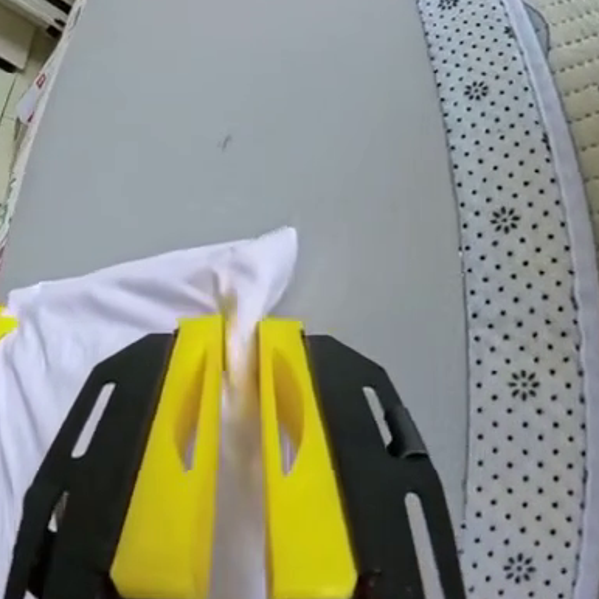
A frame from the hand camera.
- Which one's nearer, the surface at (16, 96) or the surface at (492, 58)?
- the surface at (492, 58)
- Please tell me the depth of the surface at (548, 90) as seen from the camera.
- about 15.3 cm
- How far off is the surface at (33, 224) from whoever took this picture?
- about 36.9 cm
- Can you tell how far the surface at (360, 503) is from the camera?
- about 6.9 cm
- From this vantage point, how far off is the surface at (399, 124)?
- about 18.1 cm
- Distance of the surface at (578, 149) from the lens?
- about 14.7 cm
